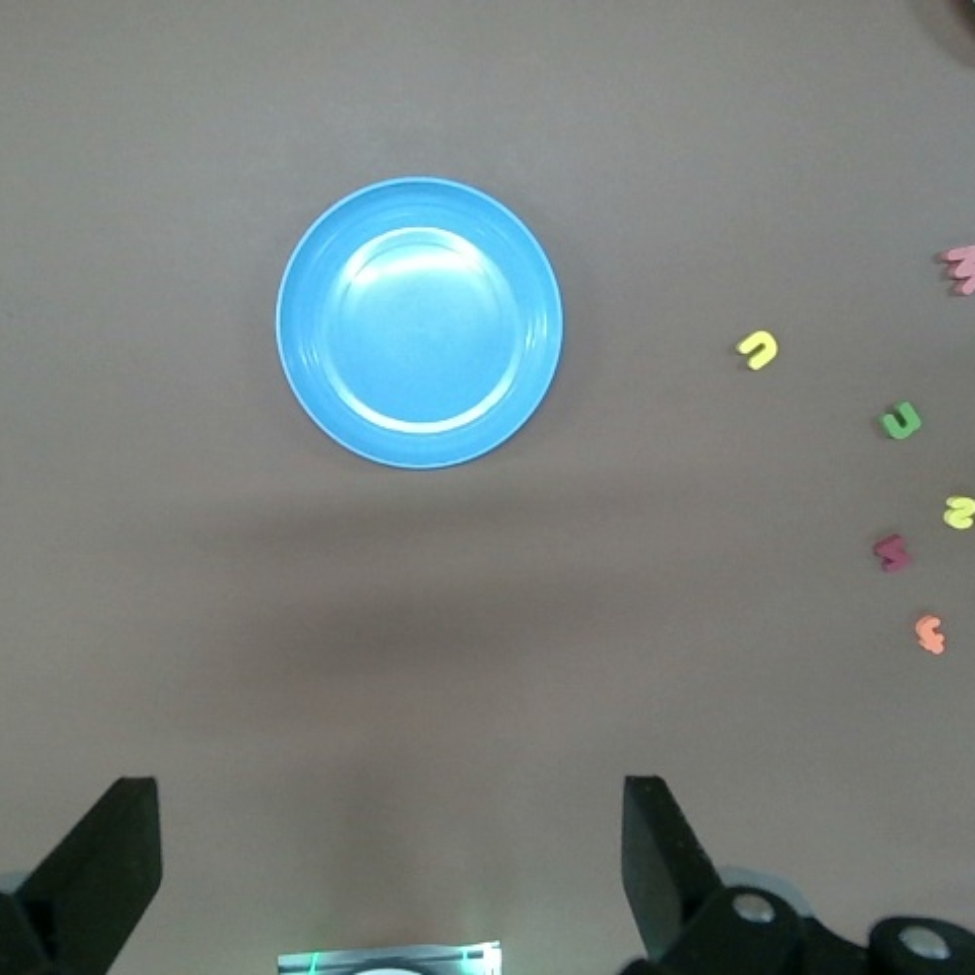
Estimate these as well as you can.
Tell me how much farther the gripper must advance to line up with the blue plate near (417, 319). Answer in inches. No need to be exact. -> 16
In the end effector's frame, where vertically is the blue plate near (417, 319) compared with the gripper's line of pointing (inches)? No need to be exact. Use signs: + is down. -> -6
